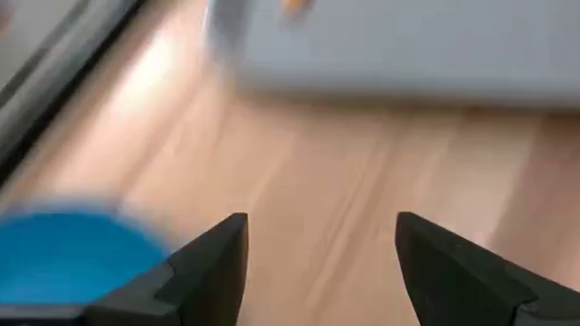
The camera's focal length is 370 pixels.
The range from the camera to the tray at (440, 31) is 26.5 cm.
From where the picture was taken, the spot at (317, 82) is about 24.5 cm away.
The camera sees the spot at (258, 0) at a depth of 30.7 cm.
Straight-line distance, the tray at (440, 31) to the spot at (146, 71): 22.8 cm.
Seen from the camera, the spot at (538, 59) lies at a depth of 24.3 cm.
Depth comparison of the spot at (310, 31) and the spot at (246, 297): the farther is the spot at (310, 31).
